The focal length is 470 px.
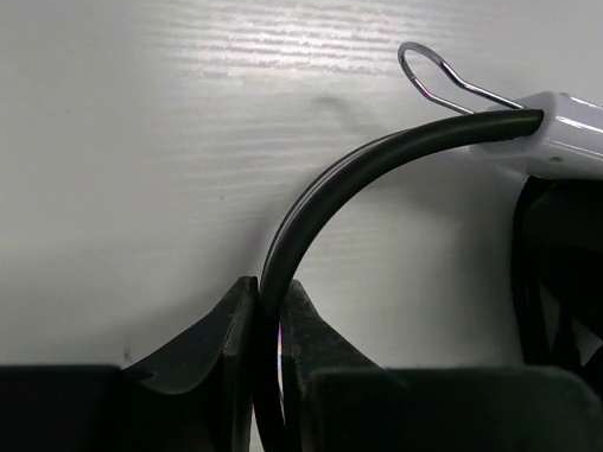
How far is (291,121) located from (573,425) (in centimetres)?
13.8

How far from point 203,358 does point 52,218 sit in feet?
0.284

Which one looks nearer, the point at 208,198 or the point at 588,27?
the point at 208,198

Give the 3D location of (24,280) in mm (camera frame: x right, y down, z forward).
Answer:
(-86, 17, 140)

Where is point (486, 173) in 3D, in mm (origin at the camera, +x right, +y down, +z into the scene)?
(71, -20, 181)

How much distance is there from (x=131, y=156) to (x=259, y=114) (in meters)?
0.043

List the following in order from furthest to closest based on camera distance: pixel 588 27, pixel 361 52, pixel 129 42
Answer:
pixel 588 27 → pixel 361 52 → pixel 129 42

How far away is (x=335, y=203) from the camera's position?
0.375 feet

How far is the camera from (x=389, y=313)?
17.6cm

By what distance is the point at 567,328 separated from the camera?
0.583ft

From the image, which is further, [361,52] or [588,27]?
[588,27]

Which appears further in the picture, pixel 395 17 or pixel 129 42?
pixel 395 17

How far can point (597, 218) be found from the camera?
0.131m

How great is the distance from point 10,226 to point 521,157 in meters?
0.147

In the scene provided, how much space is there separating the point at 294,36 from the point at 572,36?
0.113m

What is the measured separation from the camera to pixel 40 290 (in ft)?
0.463

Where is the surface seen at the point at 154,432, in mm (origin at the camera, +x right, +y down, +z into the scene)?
(-15, 22, 47)

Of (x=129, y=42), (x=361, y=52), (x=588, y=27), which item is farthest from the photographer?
(x=588, y=27)

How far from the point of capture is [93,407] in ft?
0.123

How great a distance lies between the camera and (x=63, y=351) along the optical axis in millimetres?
145

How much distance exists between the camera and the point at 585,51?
18.8 cm

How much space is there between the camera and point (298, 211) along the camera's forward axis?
0.116 metres

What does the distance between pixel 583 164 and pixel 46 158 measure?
0.150m
